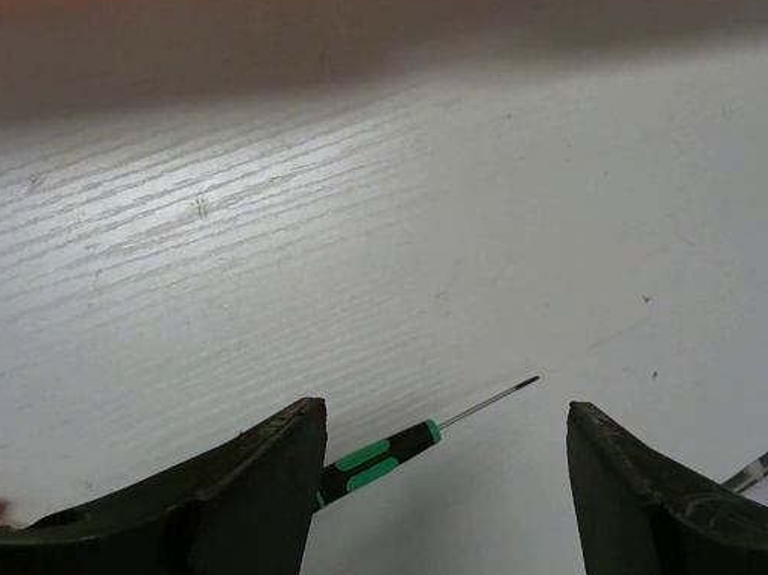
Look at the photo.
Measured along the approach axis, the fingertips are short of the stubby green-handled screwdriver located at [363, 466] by 2.2 cm.
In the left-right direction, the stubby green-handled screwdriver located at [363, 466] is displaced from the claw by 3.2 cm to the left.
